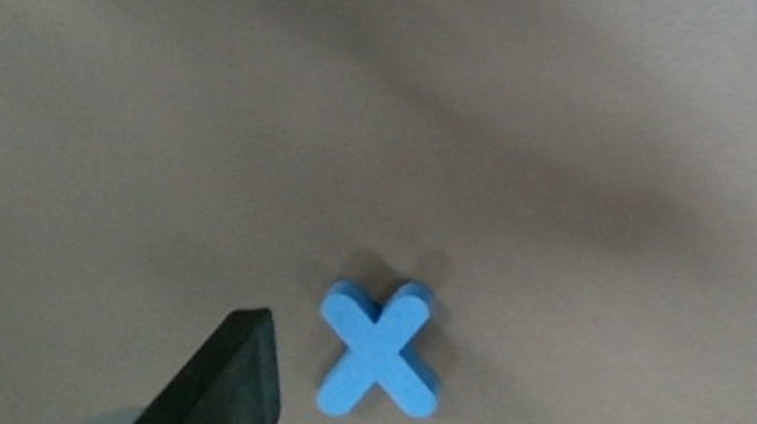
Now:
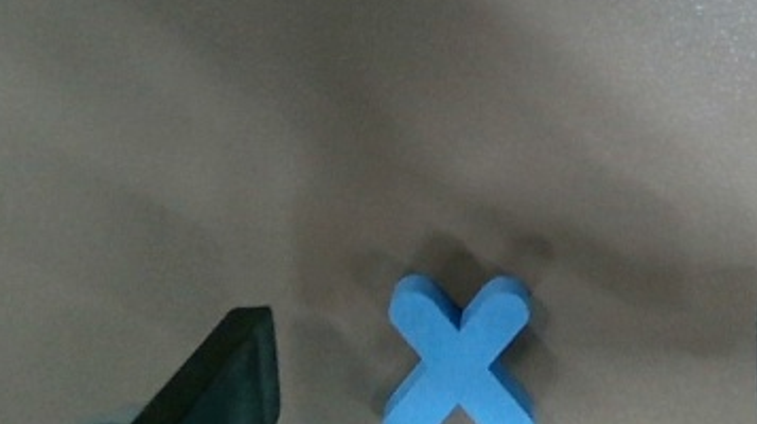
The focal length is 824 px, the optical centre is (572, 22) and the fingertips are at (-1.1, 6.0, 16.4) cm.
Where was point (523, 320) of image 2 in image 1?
[425, 317]
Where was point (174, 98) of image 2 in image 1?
[159, 143]
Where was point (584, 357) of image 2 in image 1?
[479, 344]
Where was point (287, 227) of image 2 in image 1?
[244, 244]
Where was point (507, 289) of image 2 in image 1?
[414, 293]
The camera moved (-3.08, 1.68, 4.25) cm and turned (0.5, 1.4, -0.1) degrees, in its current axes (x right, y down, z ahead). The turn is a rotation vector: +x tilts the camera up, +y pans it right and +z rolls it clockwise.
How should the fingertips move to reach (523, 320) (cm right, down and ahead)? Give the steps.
Same point in image 1: (425, 317)
Lens distortion: small
Corrected for the turn = (425, 317) rotated by (-0.5, -1.4, 0.1) degrees = (403, 326)
Disparity in x = 403 − 523 = -120 px
Pixels from centre = 403 − 572 = -169 px
Depth = (focal length × move right − pixels from centre × move ahead) ÷ disparity = (824 × (-3.08) − (-169) × 4.25) ÷ (-120) = (-2537.92 − (-718.25)) ÷ (-120) = -1819.67 ÷ (-120) = 15.2 cm
Right of the camera = (x − centre x) × depth ÷ focal length = (523 − 572) × 15.2 ÷ 824 = -0.9 cm
Down from the camera = (y − centre y) × depth ÷ focal length = (320 − 22) × 15.2 ÷ 824 = 5.5 cm
Offset = (right, down, depth) − fingertips = (-0.9, 5.5, 15.2) − (-1.1, 6.0, 16.4) = (0.2, -0.5, -1.2) cm
Between the fingers? yes
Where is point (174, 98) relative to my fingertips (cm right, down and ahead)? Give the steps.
Same point in image 1: (159, 143)
Lens distortion: small
Corrected for the turn = (159, 143) rotated by (-0.5, -1.4, 0.1) degrees = (133, 151)
Disparity in y = 151 − 98 = 53 px
Pixels from centre = 151 − 22 = 129 px
Depth = (focal length × move down − pixels from centre × move ahead) ÷ disparity = (824 × 1.68 − 129 × 4.25) ÷ 53 = (1384.32 − 548.25) ÷ 53 = 836.07 ÷ 53 = 15.8 cm
Right of the camera = (x − centre x) × depth ÷ focal length = (174 − 572) × 15.8 ÷ 824 = -7.6 cm
Down from the camera = (y − centre y) × depth ÷ focal length = (98 − 22) × 15.8 ÷ 824 = 1.5 cm
Offset = (right, down, depth) − fingertips = (-7.6, 1.5, 15.8) − (-1.1, 6.0, 16.4) = (-6.5, -4.5, -0.6) cm
Between the fingers? no
